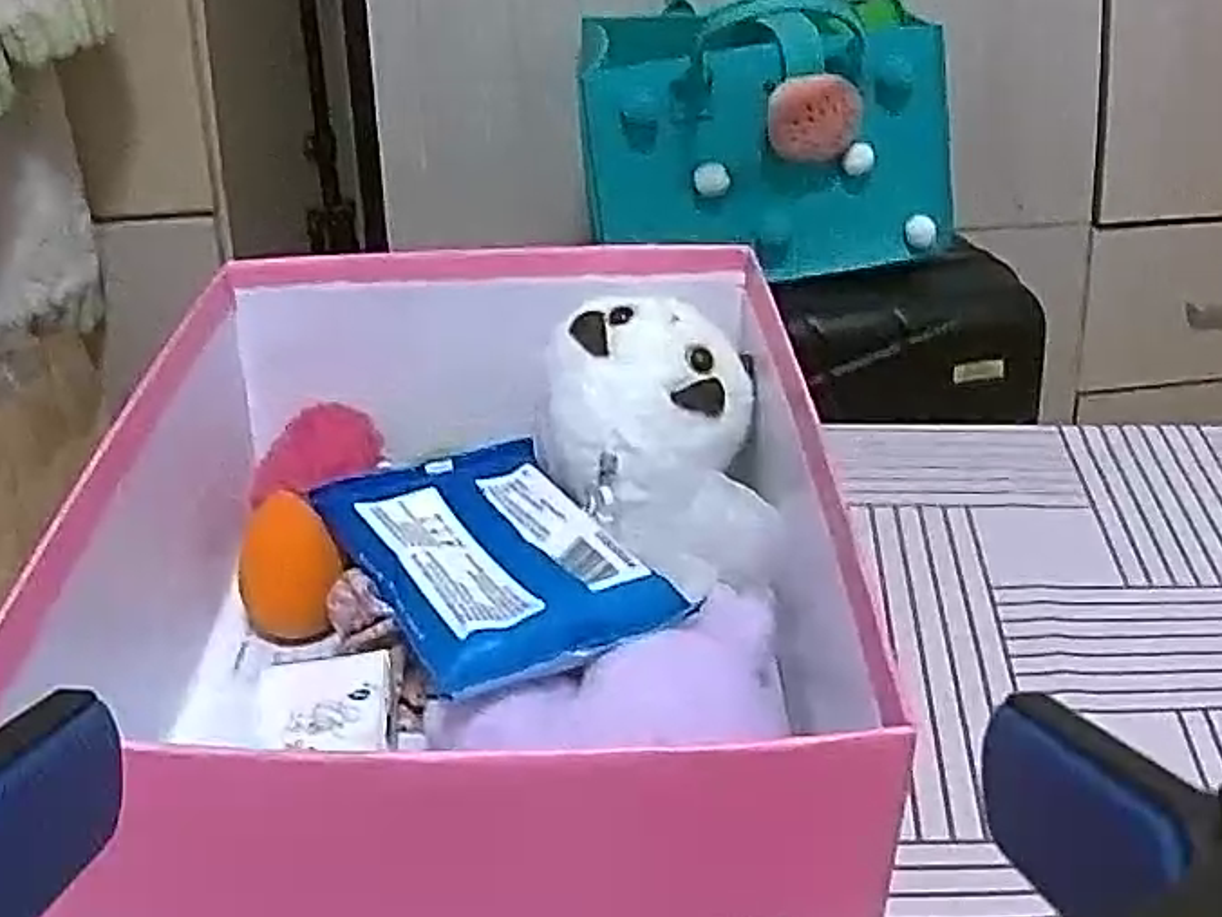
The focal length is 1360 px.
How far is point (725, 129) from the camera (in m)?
1.028
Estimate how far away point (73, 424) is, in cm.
121.6
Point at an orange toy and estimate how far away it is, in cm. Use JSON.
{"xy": [286, 563], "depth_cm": 45.0}
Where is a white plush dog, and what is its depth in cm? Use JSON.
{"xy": [662, 415], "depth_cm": 45.9}
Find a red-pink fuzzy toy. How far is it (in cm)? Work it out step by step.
Position in the image: (319, 442)
Edges: (254, 467), (376, 423)
Apparent size = √((376 − 254)² + (467 − 423)²) = 130 px
Actual size ≈ 5.0 cm
Distance = focal length × actual size / apparent size = 1360 × 5.0 / 130 = 52.3 cm
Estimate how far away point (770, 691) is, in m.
0.380
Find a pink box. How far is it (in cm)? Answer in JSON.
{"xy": [454, 867], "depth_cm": 26.3}
